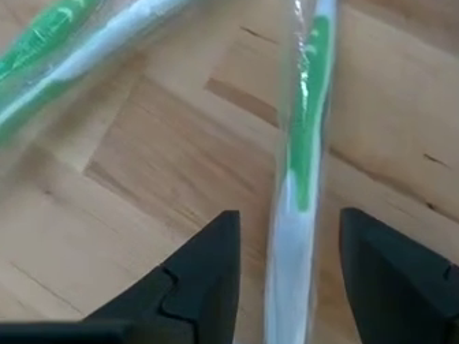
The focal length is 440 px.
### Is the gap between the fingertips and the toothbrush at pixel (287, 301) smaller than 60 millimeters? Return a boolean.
True

